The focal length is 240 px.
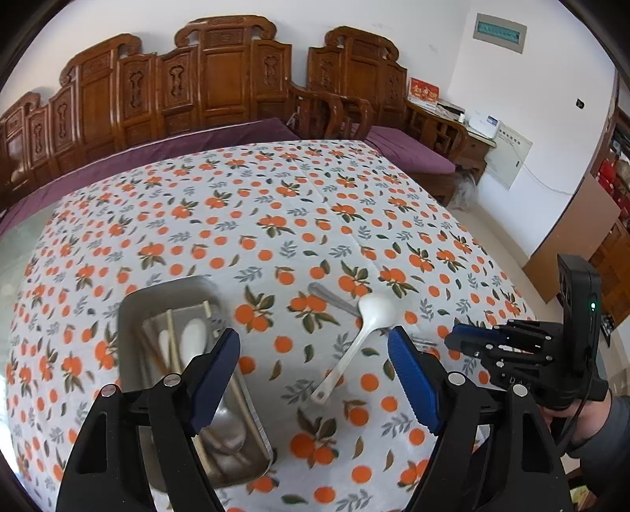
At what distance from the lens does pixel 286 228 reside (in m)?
0.390

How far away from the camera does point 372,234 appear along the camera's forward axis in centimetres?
41.0

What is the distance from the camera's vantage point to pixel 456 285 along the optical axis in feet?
1.185

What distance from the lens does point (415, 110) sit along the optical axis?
1235 mm

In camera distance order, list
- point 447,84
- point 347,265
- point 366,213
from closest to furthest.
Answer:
point 347,265 < point 366,213 < point 447,84

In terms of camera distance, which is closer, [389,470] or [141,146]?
[389,470]

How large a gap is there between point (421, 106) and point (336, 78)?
644 millimetres

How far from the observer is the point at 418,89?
4.099 feet

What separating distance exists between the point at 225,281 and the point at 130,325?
141 mm

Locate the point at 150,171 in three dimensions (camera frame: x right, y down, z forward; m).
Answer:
(-0.419, -0.246, 0.479)

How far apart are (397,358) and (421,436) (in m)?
0.193

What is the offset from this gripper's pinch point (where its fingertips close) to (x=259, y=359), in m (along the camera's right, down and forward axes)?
(-0.060, 0.065, 0.118)

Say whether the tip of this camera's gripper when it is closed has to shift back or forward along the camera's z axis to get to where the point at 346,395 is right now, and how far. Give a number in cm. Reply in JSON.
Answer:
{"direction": "forward", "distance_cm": 10.3}

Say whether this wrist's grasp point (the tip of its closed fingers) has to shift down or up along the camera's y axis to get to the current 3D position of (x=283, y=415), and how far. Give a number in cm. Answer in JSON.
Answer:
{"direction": "down", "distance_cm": 11.4}

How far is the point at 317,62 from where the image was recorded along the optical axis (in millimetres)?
995

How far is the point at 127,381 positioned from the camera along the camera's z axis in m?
0.163

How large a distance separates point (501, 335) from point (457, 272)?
0.221 m

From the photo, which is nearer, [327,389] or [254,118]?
[327,389]

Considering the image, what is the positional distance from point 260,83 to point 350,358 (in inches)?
51.61

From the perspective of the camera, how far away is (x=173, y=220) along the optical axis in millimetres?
372

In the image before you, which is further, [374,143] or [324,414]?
[374,143]

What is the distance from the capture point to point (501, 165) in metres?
1.251

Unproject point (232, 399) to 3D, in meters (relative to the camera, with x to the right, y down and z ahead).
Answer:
(-0.083, 0.134, 0.210)

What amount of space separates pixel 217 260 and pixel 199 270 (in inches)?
1.18

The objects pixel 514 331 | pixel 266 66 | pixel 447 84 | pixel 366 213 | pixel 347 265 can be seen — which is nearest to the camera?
pixel 514 331

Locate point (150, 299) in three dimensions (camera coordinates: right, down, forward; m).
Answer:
(-0.189, 0.036, 0.231)

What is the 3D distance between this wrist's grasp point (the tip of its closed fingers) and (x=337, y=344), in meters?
0.155
